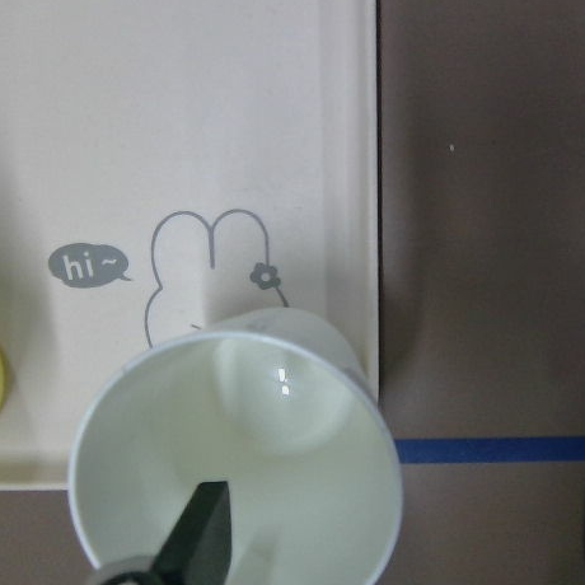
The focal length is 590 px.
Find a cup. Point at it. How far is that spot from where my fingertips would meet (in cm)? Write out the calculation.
Where the fingertips would meet: at (413, 493), depth: about 16.0 cm
Cup: at (256, 401), depth: about 21.9 cm
Forward = object depth - fingertip depth = 21.9 - 16.0 = 5.9 cm
Right of the fingertips: about -5.4 cm
Down from the fingertips: about -1.3 cm
Distance = sqrt(forward^2 + right^2 + down^2) = sqrt(5.9^2 + (-5.4)^2 + (-1.3)^2) = 8.1 cm
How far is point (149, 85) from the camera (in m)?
0.202
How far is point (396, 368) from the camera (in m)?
0.219
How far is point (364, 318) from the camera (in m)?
0.212
